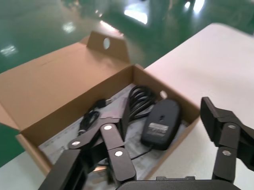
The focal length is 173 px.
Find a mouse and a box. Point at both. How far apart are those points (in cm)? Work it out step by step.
Mouse: at (161, 122), depth ≈ 30.2 cm
Box: at (44, 89), depth ≈ 31.5 cm
Gap in the image plane ≈ 22.4 cm
Depth gap = 31.5 − 30.2 = 1.3 cm
Straight-line distance = √(gap in the image plane² + depth gap²) = √(22.4² + 1.3²) = 22.4 cm
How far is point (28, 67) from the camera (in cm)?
35.3
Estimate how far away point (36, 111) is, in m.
0.281
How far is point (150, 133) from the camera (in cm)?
29.3
